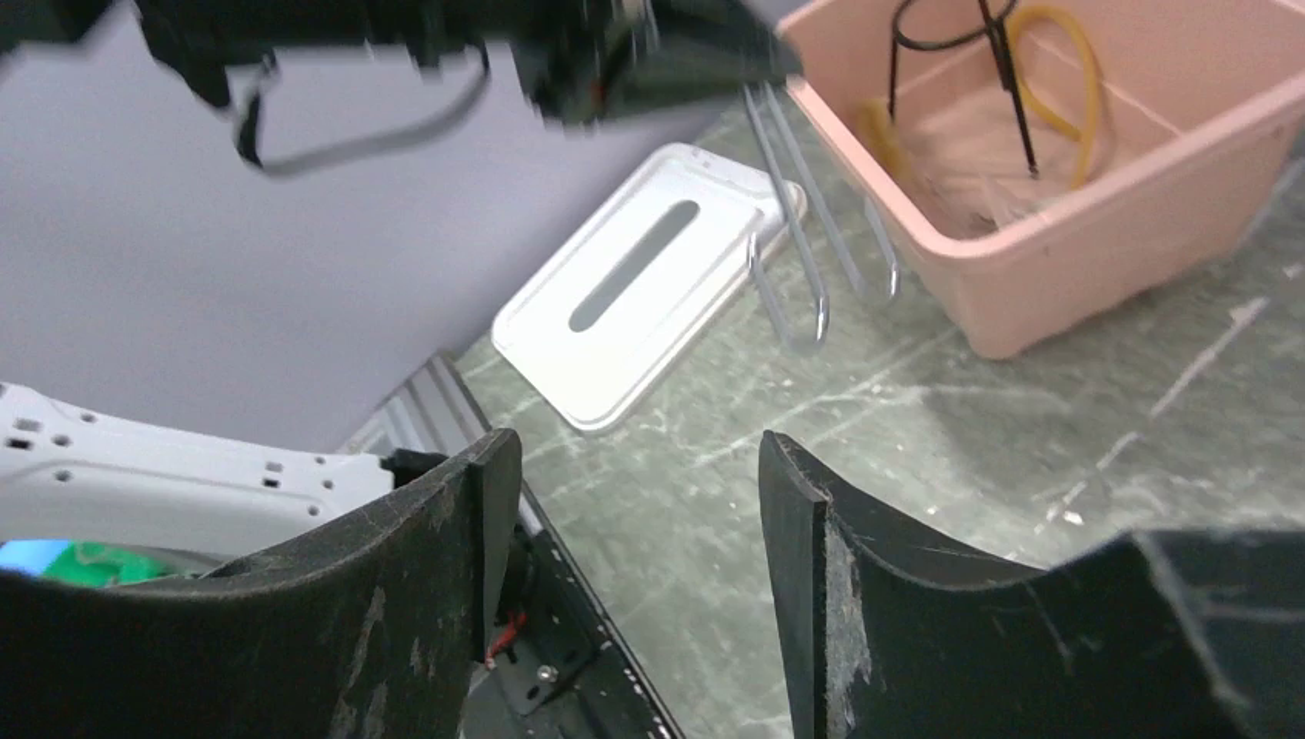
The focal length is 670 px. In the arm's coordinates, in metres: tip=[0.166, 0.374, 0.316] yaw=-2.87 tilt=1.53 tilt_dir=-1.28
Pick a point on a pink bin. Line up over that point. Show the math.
Pink bin: pixel (1198, 60)
Spot straight below the gripper: (895, 702)
Gap right in the image ≈ 0.249 m
Gap up in the image ≈ 0.292 m
Image right, in the arm's axes = (cos(yaw), sin(yaw)) = (cos(-2.87), sin(-2.87)) = (-0.963, -0.268)
Image up, in the arm's axes = (-sin(yaw), cos(yaw)) = (0.268, -0.963)
Move = gap right × image right + gap up × image up = 0.249 × (-0.963, -0.268) + 0.292 × (0.268, -0.963) = (-0.162, -0.348) m
New position = tip + move = (0.166, 0.374) + (-0.162, -0.348) = (0.004, 0.026) m
Length of the move = √((-0.162)² + (-0.348)²) = 0.384 m
Lined up to begin with (within 0.02 m)? 0.384 ≥ 0.02, so no
